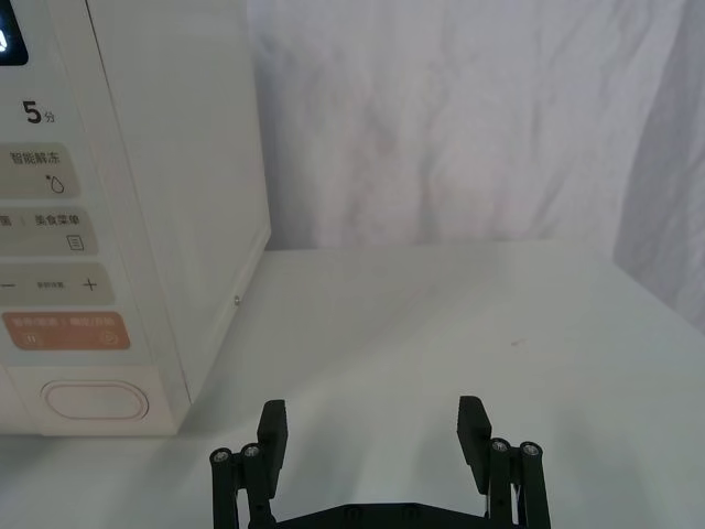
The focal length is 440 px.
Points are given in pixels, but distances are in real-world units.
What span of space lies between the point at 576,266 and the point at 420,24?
0.31 metres

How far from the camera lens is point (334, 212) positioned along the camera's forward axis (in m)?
0.54

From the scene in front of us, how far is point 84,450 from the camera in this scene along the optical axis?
262 mm

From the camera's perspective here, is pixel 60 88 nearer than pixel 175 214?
Yes

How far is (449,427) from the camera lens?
26.9 centimetres

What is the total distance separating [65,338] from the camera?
21.7cm

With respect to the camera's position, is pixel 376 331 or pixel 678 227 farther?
pixel 678 227

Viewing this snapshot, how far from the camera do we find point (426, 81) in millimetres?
481

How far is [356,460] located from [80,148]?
208mm

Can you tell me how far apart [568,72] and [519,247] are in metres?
0.20

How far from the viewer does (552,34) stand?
0.47 metres

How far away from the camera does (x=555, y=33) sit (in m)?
0.47

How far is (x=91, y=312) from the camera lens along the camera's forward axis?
21.0 centimetres

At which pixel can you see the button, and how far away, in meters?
[96,400], 0.239 meters

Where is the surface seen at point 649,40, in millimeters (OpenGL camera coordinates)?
(323, 253, -471)

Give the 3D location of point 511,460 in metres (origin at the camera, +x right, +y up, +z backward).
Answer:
(0.052, -0.063, -0.143)

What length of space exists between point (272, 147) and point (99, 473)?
372 mm

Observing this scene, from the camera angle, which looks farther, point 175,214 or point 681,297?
point 681,297
